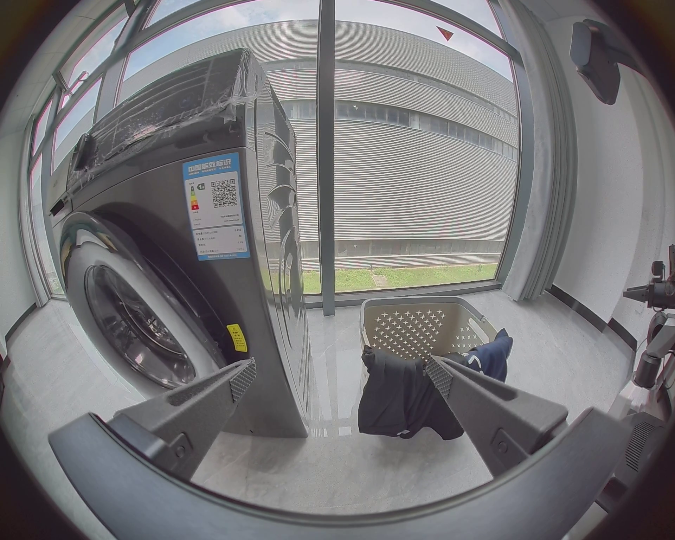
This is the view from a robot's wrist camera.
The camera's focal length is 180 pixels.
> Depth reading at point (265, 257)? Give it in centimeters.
21.5 cm.
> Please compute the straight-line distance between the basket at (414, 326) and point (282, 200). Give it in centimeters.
57.2 cm.
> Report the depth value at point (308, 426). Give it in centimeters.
44.7 cm.
